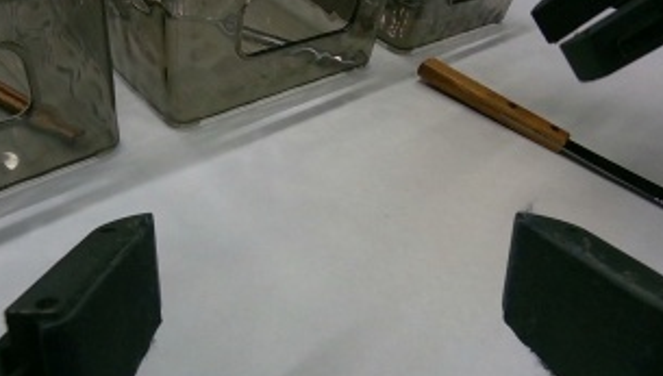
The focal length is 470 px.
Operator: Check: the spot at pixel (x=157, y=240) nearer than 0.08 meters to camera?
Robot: no
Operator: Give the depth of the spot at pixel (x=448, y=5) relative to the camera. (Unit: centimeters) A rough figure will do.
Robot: approximately 34 centimeters
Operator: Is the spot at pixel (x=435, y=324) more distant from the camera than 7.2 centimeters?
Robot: yes
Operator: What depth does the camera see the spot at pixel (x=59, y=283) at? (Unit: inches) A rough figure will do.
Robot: approximately 3 inches
